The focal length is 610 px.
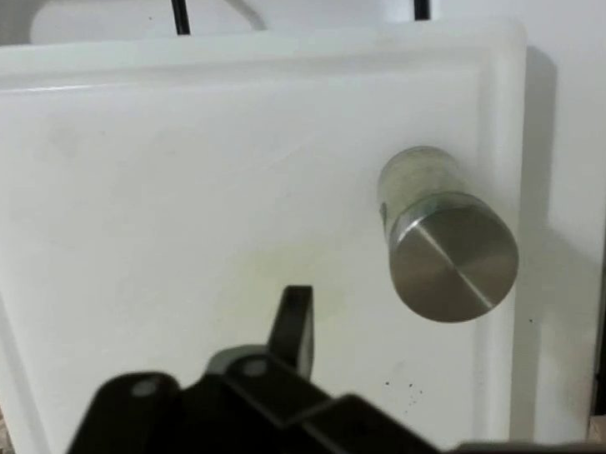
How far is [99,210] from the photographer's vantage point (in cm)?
30.7

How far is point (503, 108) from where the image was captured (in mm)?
279

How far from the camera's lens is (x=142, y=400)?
0.10m

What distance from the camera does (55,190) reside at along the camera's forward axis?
0.30m

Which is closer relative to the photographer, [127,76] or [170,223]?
[127,76]

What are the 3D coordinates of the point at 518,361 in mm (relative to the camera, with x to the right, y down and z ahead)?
(135, 84, 369)

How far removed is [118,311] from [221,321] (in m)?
0.05

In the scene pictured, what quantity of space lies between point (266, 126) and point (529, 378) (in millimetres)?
231

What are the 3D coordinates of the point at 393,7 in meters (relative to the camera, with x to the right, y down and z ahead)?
(0.046, -0.111, 0.312)

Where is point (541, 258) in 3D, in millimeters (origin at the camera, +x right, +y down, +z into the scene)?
(139, 18, 345)

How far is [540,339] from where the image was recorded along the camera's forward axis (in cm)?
36.3

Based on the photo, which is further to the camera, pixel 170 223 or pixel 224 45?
pixel 170 223

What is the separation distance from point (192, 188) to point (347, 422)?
0.22 meters

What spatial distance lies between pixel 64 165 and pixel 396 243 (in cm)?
17.5

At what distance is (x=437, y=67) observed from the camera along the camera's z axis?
0.27 meters

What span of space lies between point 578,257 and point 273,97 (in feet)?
0.66

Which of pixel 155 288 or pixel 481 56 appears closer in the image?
pixel 481 56

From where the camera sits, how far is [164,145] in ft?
0.96

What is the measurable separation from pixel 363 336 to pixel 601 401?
7.01 inches

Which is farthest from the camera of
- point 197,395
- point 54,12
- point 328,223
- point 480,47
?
point 54,12

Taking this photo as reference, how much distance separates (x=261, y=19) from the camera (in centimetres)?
32.0

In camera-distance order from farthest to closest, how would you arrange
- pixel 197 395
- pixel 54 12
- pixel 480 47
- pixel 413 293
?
pixel 54 12 → pixel 480 47 → pixel 413 293 → pixel 197 395

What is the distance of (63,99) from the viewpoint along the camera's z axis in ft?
0.95
